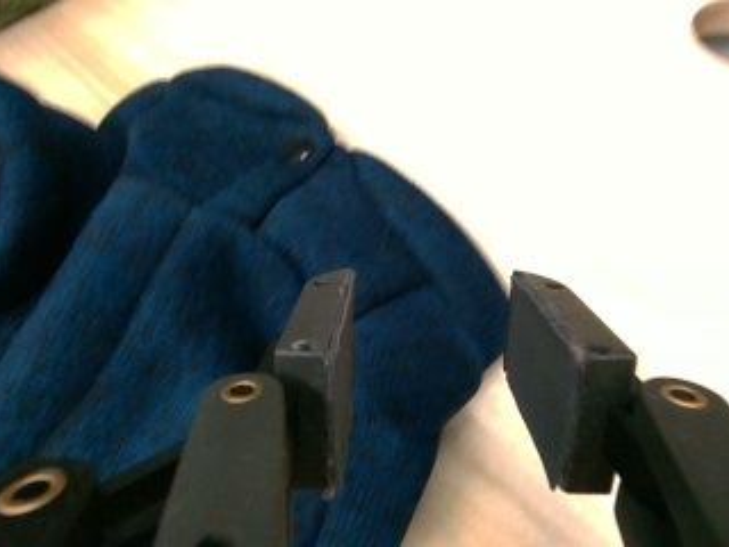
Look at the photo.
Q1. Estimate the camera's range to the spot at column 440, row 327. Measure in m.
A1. 0.133 m

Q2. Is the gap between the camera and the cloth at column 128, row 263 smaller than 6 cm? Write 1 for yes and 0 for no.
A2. 0

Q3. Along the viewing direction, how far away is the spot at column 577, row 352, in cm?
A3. 6.8 cm

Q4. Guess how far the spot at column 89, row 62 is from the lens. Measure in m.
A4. 0.243 m

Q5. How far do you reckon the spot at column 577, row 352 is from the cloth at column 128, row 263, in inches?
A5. 4.9 in

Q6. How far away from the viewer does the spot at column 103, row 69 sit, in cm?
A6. 23.9 cm

